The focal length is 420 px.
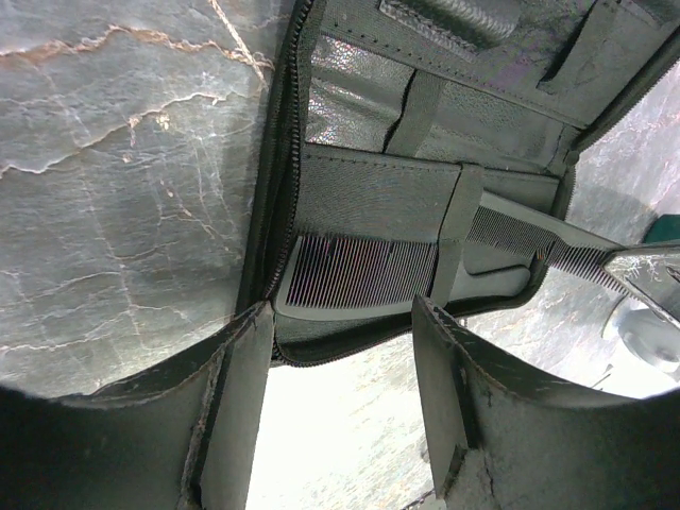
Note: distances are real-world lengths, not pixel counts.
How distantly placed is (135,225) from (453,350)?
0.09m

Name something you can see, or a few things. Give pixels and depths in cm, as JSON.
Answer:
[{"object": "tucked-in straight comb", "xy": [361, 274], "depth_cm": 17.1}, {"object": "tapered comb", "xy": [521, 232], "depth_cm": 24.7}]

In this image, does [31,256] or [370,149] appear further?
[370,149]

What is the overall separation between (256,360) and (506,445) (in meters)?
0.08

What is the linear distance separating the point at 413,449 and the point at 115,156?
0.28 metres

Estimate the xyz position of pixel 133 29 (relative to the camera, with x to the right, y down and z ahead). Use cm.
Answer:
(-5.0, -5.4, 9.8)

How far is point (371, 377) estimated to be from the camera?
0.748 ft

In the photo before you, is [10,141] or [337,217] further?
[337,217]

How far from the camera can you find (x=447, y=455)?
3.78 inches

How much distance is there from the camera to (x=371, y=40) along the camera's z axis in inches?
4.97

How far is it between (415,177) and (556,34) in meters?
0.08

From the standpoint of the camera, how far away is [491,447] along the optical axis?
0.07 meters

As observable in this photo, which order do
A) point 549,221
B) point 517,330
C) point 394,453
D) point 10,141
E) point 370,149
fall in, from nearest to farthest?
point 10,141
point 370,149
point 549,221
point 394,453
point 517,330

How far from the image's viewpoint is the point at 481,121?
7.21 inches

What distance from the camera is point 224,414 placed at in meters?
0.09

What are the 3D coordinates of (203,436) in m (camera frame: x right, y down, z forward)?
(-0.027, 0.034, 0.078)

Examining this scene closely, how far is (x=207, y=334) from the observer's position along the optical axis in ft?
0.48

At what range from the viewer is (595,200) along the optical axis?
1.106 ft
